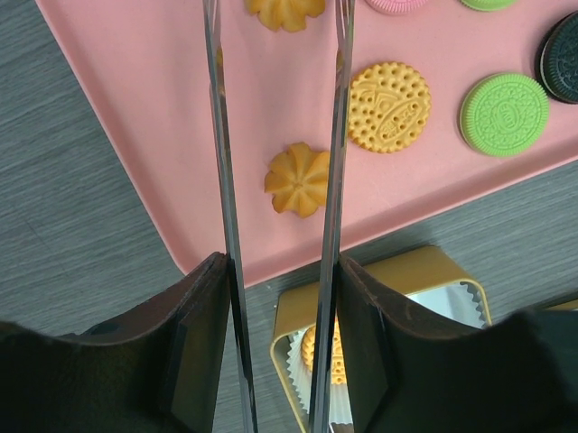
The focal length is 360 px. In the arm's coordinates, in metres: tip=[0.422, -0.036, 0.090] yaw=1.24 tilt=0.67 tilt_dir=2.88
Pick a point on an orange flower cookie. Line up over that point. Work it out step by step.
Orange flower cookie: at (295, 180)
Spot straight below the gripper: (288, 225)
Gap right in the picture ≈ 0.004 m
Gap up in the picture ≈ 0.029 m
Picture right, in the arm's axes = (cos(yaw), sin(yaw)) = (cos(1.24), sin(1.24)) = (0.325, 0.946)
Picture up, in the arm's axes = (-sin(yaw), cos(yaw)) = (-0.946, 0.325)
Move = gap right · picture right + gap up · picture up = 0.004 · (0.325, 0.946) + 0.029 · (-0.946, 0.325) = (-0.026, 0.013) m
New position = tip + move = (0.422, -0.036) + (-0.026, 0.013) = (0.396, -0.023) m
Length of the move = √((-0.026)² + 0.013²) = 0.029 m
Already lined up (within 0.02 m)? 0.029 ≥ 0.02, so no
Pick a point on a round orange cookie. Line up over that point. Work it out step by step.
Round orange cookie: at (390, 99)
Spot straight below the gripper: (288, 225)
Gap right in the picture ≈ 0.054 m
Gap up in the picture ≈ 0.073 m
Picture right, in the arm's axes = (cos(yaw), sin(yaw)) = (cos(1.24), sin(1.24)) = (0.325, 0.946)
Picture up, in the arm's axes = (-sin(yaw), cos(yaw)) = (-0.946, 0.325)
Move = gap right · picture right + gap up · picture up = 0.054 · (0.325, 0.946) + 0.073 · (-0.946, 0.325) = (-0.052, 0.075) m
New position = tip + move = (0.422, -0.036) + (-0.052, 0.075) = (0.370, 0.039) m
Length of the move = √((-0.052)² + 0.075²) = 0.091 m
Already lined up (within 0.02 m)? 0.091 ≥ 0.02, so no
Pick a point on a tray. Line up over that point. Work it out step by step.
Tray: at (135, 54)
Spot straight below the gripper: (288, 225)
Gap right in the picture ≈ -0.085 m
Gap up in the picture ≈ 0.098 m
Picture right, in the arm's axes = (cos(yaw), sin(yaw)) = (cos(1.24), sin(1.24)) = (0.325, 0.946)
Picture up, in the arm's axes = (-sin(yaw), cos(yaw)) = (-0.946, 0.325)
Move = gap right · picture right + gap up · picture up = -0.085 · (0.325, 0.946) + 0.098 · (-0.946, 0.325) = (-0.120, -0.049) m
New position = tip + move = (0.422, -0.036) + (-0.120, -0.049) = (0.302, -0.085) m
Length of the move = √((-0.120)² + (-0.049)²) = 0.130 m
Already lined up (within 0.02 m)? 0.130 ≥ 0.02, so no
